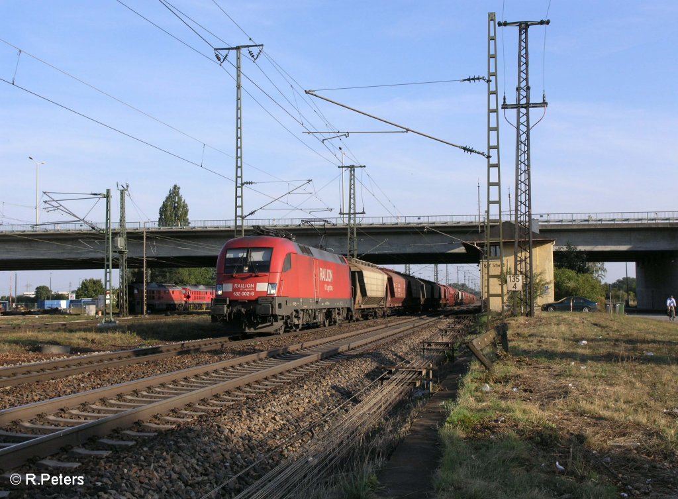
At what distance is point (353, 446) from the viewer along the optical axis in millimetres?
6965

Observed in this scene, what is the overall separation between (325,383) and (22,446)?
6070 mm

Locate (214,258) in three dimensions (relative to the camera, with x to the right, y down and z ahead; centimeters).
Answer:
(-1158, 86, 5453)

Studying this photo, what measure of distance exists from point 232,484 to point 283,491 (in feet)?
1.84

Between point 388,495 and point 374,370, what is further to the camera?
point 374,370

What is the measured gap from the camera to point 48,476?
517 cm

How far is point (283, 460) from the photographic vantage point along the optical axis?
21.0 feet

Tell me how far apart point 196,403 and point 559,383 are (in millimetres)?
5846

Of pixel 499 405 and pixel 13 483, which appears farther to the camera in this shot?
pixel 499 405

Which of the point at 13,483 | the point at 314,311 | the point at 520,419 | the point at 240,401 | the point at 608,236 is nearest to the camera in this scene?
the point at 13,483

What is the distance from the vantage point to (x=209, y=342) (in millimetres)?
18750

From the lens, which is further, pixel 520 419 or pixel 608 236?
pixel 608 236

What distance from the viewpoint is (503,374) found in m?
10.5

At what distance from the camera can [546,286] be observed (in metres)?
34.4

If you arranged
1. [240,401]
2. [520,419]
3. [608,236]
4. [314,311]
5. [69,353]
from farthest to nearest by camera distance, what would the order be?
1. [608,236]
2. [314,311]
3. [69,353]
4. [240,401]
5. [520,419]

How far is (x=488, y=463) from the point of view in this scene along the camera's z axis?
215 inches

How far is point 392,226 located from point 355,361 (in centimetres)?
3716

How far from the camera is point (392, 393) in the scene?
10750 millimetres

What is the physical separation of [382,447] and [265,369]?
201 inches

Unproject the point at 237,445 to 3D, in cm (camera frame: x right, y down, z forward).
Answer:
(-115, 222, 663)

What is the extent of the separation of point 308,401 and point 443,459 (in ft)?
13.1

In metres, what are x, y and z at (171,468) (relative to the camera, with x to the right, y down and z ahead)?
(-1.59, 2.07, 5.53)

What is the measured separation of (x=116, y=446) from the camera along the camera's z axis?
6.09 meters
